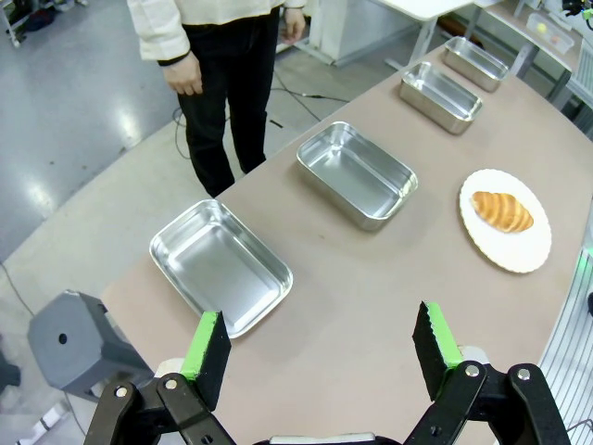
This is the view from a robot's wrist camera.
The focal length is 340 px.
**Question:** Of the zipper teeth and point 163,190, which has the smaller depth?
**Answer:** no zipper teeth in view

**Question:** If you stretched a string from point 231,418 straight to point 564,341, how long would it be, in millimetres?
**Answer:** 768mm

